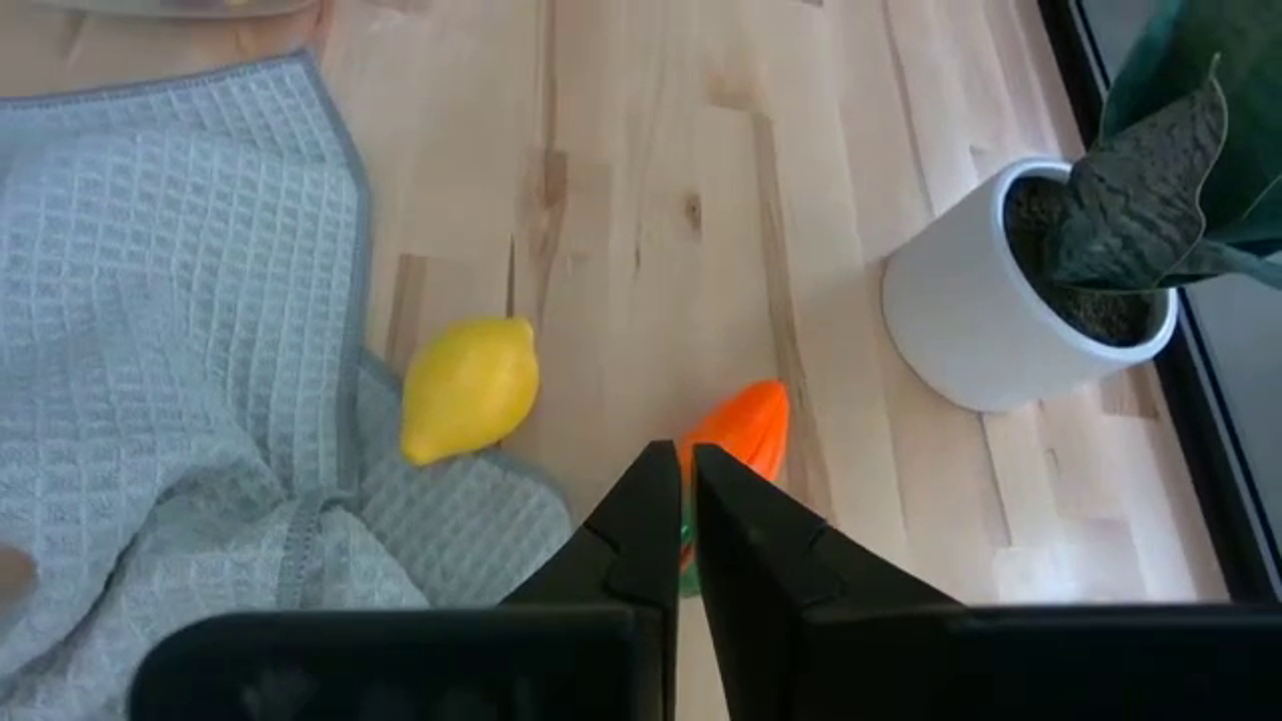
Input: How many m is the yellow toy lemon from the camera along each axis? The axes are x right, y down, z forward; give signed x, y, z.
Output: (-0.054, 0.003, 0.216)
